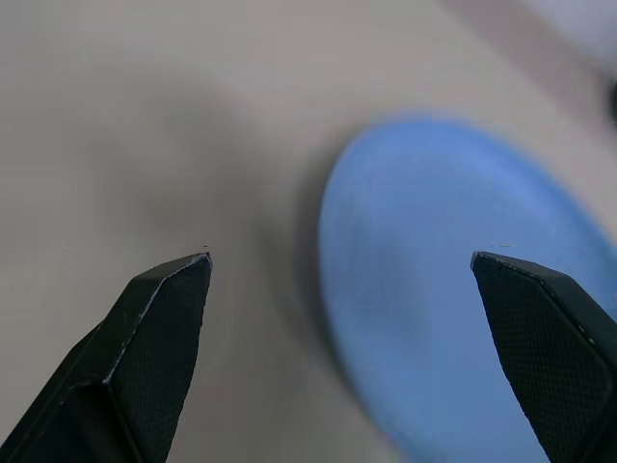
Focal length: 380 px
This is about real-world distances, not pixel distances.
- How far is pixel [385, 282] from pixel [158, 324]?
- 10.5 centimeters
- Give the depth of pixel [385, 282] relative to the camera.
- 15.7 centimeters
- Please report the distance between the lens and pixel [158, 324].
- 7.1 centimeters
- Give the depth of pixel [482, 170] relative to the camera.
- 22.4 centimeters
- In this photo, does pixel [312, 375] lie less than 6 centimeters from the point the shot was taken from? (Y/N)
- N
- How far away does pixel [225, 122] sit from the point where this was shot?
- 16.7 centimeters
